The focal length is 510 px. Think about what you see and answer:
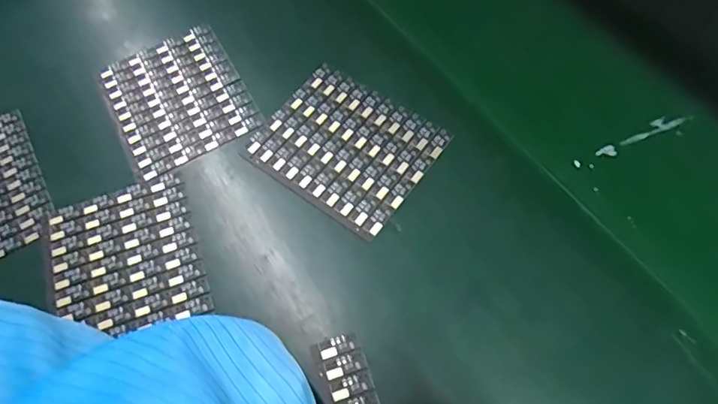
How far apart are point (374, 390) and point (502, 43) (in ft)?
1.010

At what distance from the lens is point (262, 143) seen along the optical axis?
316mm

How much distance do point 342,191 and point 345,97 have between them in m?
0.068

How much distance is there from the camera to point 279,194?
301 mm

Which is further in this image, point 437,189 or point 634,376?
point 437,189

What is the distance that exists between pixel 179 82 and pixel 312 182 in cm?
12.3

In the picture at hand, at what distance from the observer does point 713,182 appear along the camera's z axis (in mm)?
304

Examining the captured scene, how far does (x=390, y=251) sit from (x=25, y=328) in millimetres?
170

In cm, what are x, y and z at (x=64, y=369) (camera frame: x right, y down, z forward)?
(-10.6, 6.0, 18.5)

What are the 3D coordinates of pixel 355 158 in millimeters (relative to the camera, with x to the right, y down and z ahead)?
(-2, -26, 307)

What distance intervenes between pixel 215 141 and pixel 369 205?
10.7 cm

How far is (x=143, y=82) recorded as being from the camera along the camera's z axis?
349 mm

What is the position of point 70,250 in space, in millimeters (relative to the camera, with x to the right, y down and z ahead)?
(-164, 28, 292)

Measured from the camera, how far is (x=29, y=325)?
20.7 centimetres

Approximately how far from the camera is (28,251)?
11.63 inches

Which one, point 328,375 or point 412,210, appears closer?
point 328,375

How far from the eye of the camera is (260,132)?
320mm

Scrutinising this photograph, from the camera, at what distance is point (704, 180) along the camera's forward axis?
304 mm

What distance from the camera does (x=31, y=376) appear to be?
0.190m

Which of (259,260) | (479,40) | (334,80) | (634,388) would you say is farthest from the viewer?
(479,40)

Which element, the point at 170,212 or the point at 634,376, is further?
the point at 170,212

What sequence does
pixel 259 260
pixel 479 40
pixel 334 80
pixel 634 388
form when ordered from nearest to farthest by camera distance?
1. pixel 634 388
2. pixel 259 260
3. pixel 334 80
4. pixel 479 40

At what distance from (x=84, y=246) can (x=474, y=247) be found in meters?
0.219
